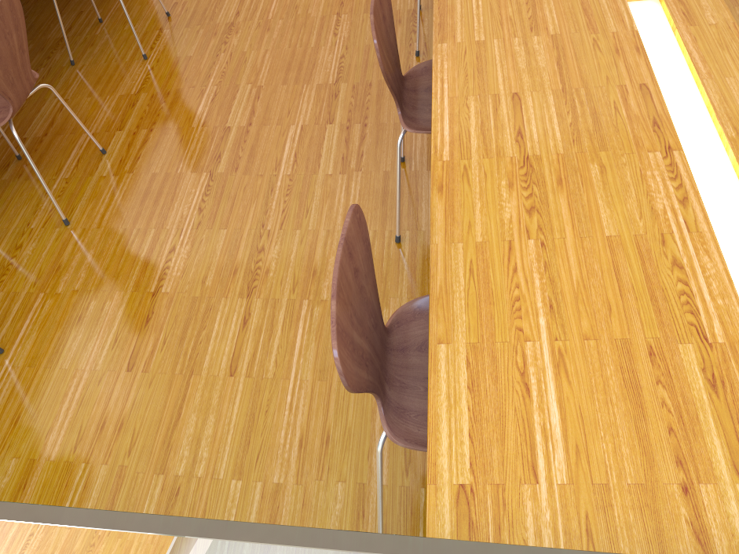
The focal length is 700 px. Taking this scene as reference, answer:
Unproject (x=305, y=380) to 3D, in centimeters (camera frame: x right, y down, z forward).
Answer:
(-18, 28, 190)

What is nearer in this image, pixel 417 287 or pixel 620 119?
pixel 620 119

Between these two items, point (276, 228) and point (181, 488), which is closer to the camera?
point (181, 488)

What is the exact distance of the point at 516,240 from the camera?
1318 millimetres

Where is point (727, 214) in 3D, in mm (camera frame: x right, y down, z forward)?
(685, -119, 1320)

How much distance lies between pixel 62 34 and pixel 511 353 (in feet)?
10.8

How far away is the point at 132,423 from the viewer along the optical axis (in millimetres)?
1885

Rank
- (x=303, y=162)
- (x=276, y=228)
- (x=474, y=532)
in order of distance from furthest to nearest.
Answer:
(x=303, y=162), (x=276, y=228), (x=474, y=532)

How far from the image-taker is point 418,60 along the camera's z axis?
2.94 meters

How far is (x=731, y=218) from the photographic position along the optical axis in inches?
51.6

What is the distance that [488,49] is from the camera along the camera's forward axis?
1792 millimetres

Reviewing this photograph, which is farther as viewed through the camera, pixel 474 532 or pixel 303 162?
pixel 303 162

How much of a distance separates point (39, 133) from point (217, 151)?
0.84 metres

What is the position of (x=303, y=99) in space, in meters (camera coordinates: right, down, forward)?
(-0.27, -0.73, 2.86)

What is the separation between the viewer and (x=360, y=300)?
131cm

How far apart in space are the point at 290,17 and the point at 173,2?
72cm

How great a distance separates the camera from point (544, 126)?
5.06ft

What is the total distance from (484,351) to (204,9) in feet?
9.76

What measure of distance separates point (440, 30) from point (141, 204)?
1264 mm

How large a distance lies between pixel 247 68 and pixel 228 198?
873 mm

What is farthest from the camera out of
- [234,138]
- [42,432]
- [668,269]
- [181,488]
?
[234,138]

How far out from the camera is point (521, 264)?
1.28 meters

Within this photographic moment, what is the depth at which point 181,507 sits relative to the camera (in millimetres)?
1699
